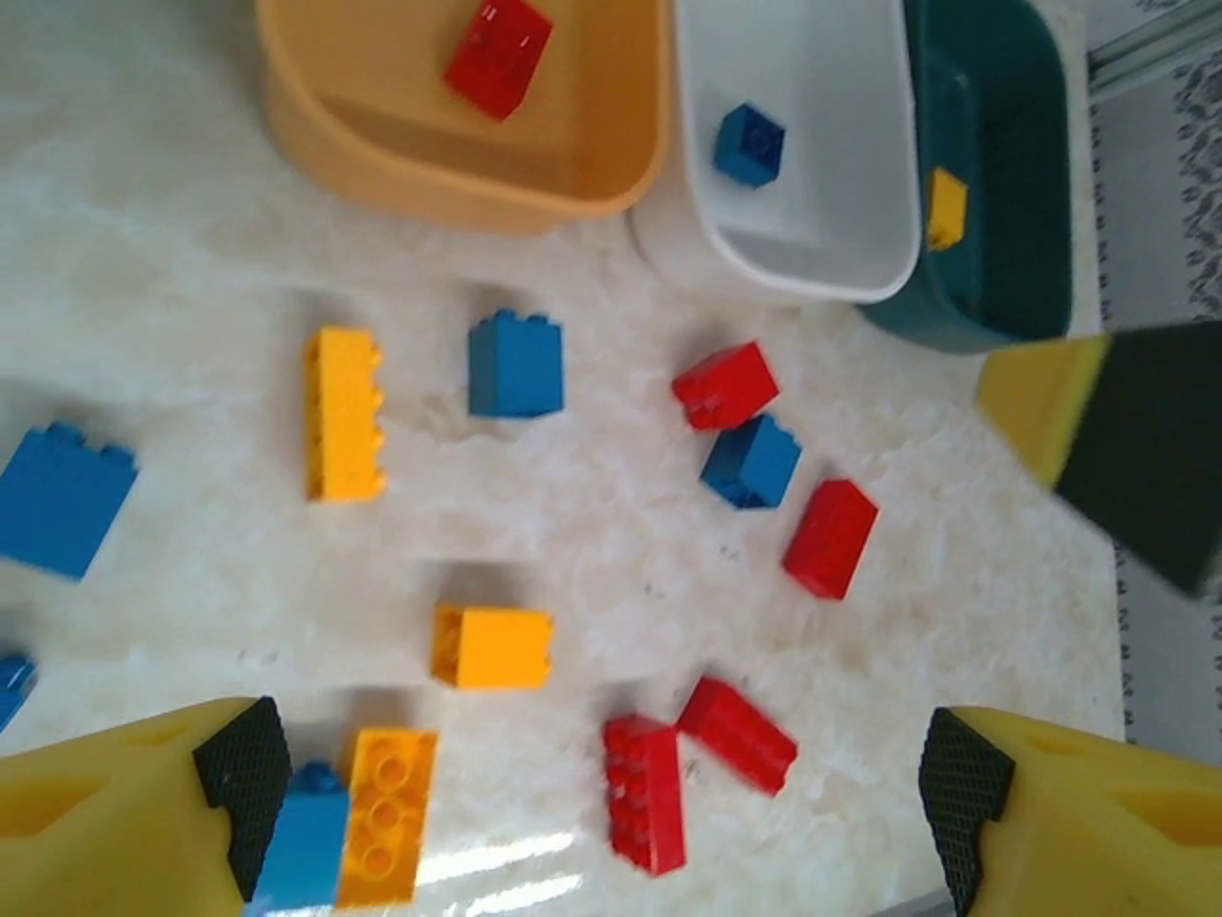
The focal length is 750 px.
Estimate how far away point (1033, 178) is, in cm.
52.2
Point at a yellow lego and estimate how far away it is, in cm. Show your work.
Pixel: (340, 354)
Opposite edges: (342, 329), (346, 499)
Span in the image = sqrt((346 - 342)**2 + (499 - 329)**2) = 170 px
Physical span ~ 6.3 cm
Distance from the camera = focal length * physical span / span in the image = 750 * 6.3 / 170 = 27.8 cm
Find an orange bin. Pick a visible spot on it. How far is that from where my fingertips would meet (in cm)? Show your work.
Where the fingertips would meet: pixel (604, 739), depth ~ 9.4 cm
Orange bin: pixel (363, 109), depth ~ 31.5 cm
Forward = object depth - fingertip depth = 31.5 - 9.4 = 22.1 cm
Right of the fingertips ~ -10.0 cm
Down from the fingertips ~ -18.4 cm
Straight-line distance = sqrt(forward**2 + right**2 + down**2) = sqrt(22.1**2 + (-10.0)**2 + (-18.4)**2) = 30.4 cm
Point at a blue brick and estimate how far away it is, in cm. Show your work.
Pixel: (753, 459)
Opposite edges: (731, 505), (774, 419)
Span in the image = sqrt((774 - 731)**2 + (505 - 419)**2) = 96 px
Physical span ~ 5.0 cm
Distance from the camera = focal length * physical span / span in the image = 750 * 5.0 / 96 = 39.1 cm
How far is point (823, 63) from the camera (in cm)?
45.0
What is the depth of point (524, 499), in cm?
34.5
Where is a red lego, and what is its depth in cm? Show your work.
Pixel: (499, 56)
Opposite edges: (466, 36), (533, 72)
Span in the image = sqrt((533 - 466)**2 + (72 - 36)**2) = 76 px
Physical span ~ 3.2 cm
Distance from the camera = focal length * physical span / span in the image = 750 * 3.2 / 76 = 31.6 cm
